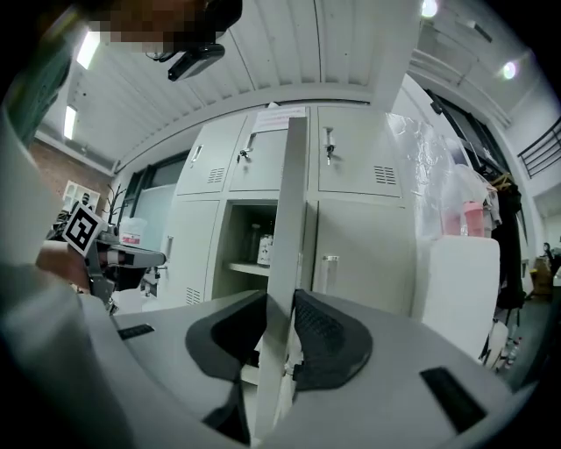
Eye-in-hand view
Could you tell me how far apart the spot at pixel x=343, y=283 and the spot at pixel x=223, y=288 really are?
363 mm
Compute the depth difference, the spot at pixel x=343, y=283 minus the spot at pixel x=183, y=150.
-1450 mm
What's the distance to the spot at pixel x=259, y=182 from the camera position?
404 mm
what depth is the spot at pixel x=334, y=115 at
413 mm
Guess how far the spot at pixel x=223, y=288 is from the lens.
393 mm
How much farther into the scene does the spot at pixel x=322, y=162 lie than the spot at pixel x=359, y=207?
60 mm
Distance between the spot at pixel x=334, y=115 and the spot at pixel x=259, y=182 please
408 mm
